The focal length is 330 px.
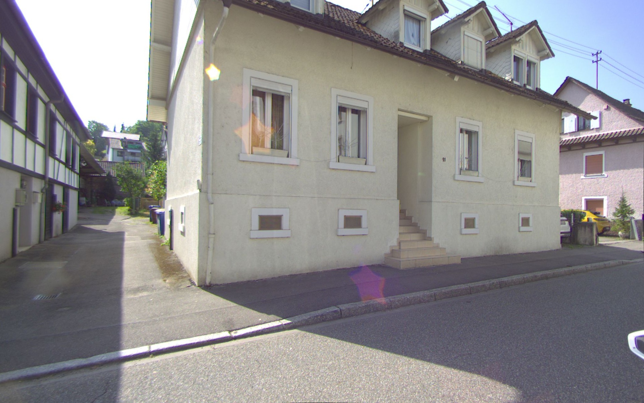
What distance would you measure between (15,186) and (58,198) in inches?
256

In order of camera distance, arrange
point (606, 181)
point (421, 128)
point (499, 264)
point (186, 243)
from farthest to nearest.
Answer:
1. point (606, 181)
2. point (421, 128)
3. point (499, 264)
4. point (186, 243)

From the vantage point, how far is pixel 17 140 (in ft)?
29.0

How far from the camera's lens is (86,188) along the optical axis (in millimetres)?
41259

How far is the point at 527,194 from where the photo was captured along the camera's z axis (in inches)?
469

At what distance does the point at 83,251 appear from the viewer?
31.2 feet

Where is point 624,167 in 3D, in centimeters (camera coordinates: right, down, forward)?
(1754, -207, 1930)

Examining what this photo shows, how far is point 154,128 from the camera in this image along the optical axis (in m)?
60.5

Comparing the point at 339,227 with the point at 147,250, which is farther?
the point at 147,250

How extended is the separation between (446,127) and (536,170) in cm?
496

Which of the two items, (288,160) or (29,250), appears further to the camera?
(29,250)

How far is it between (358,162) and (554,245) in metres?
9.73

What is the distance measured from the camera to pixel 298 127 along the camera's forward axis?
733cm

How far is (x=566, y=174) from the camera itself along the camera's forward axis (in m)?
21.7

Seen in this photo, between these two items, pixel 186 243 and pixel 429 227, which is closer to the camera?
pixel 186 243

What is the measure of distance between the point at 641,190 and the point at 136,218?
31.1 m

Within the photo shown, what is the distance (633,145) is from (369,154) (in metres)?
19.9

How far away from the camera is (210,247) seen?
6313 millimetres

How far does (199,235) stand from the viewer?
622cm

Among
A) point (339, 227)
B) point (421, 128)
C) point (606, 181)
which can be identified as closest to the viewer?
point (339, 227)

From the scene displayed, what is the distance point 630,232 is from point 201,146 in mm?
21518

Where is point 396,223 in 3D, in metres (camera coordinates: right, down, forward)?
(2.10, 0.53, 9.59)

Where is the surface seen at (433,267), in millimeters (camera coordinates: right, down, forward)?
(2675, 1486, 8074)
